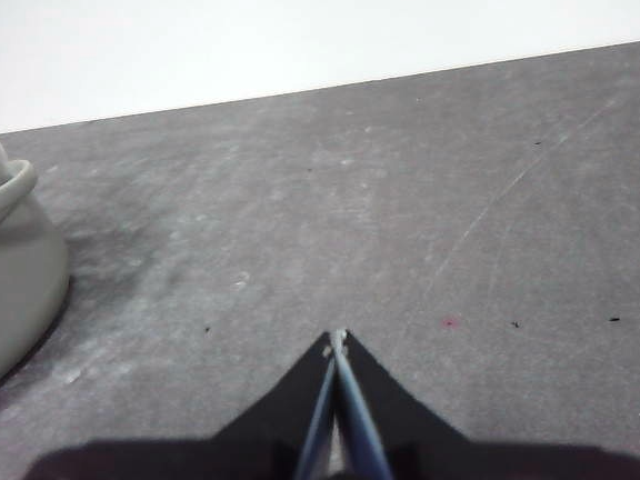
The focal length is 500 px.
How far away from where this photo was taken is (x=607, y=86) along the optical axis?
55.7 cm

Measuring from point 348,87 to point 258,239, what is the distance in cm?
40.5

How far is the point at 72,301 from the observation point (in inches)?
15.77

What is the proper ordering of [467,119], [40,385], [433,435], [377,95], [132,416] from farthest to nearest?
[377,95] > [467,119] > [40,385] > [132,416] > [433,435]

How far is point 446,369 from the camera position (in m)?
0.270

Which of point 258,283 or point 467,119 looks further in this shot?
point 467,119

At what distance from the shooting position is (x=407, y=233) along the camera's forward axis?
1.273ft

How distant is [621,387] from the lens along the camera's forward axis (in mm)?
239

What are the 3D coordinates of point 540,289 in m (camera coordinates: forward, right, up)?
(0.307, 0.137, -0.031)

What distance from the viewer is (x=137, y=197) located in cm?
54.9

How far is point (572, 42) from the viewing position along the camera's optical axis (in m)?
0.680

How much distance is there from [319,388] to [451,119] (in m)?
0.519

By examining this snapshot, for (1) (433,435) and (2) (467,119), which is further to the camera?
(2) (467,119)

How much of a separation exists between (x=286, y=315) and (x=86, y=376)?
132mm

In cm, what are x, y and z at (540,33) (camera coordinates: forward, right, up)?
(68.1, 30.1, 28.1)

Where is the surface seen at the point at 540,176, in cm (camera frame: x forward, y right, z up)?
(42.1, 18.7, 5.4)

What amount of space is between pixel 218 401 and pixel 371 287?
0.124 m

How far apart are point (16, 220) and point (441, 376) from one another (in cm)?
27.5

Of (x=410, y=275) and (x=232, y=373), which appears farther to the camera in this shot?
(x=410, y=275)

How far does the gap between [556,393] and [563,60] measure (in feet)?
1.846

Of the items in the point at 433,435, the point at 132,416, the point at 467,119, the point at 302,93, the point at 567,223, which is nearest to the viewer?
the point at 433,435

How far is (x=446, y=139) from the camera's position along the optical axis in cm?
52.3

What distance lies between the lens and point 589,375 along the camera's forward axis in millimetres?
249
